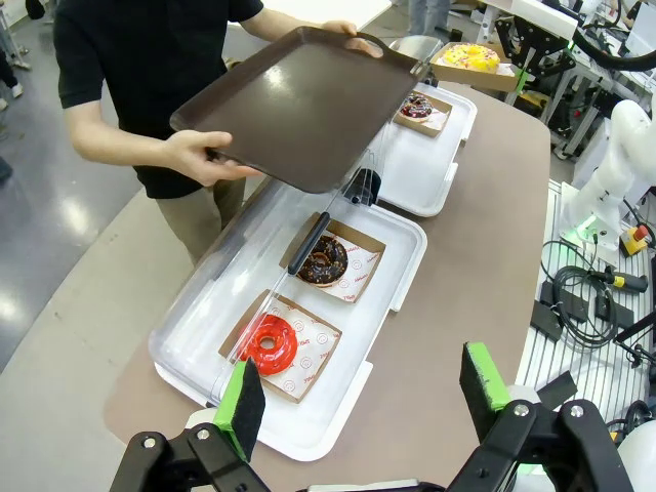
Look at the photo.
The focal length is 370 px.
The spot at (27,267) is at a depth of 151.6 cm.
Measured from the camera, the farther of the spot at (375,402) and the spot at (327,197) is the spot at (327,197).
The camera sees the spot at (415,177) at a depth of 85.0 cm.
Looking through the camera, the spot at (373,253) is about 70.7 cm away.
